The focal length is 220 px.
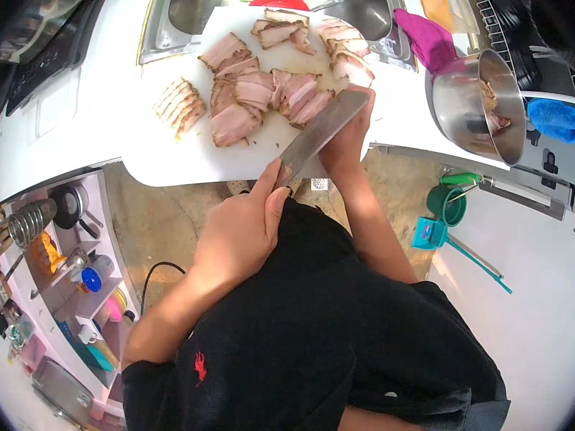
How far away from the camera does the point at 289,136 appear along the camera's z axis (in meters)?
0.289

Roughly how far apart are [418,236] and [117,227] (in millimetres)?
2271

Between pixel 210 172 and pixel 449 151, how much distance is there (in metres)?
1.494

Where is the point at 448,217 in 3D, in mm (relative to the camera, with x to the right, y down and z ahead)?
(1227, -4, 1349)

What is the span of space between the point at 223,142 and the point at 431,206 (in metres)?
1.719

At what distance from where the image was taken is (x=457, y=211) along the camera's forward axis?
1333mm

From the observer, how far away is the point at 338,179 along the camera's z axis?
274mm

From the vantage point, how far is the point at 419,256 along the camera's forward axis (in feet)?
5.401

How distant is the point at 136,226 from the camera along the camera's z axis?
1.223 m

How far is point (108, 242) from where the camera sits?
1133 mm

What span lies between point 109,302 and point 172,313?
1516 mm

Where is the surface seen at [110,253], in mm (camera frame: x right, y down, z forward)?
(-1241, 247, 1156)

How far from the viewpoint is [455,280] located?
1.358 metres

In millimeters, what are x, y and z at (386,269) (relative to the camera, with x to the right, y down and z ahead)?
(138, 74, 278)

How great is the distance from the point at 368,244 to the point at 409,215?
1.402 metres

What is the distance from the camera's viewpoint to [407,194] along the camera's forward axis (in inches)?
53.61

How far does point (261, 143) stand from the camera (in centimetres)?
28.6

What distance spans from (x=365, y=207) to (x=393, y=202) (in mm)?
1312
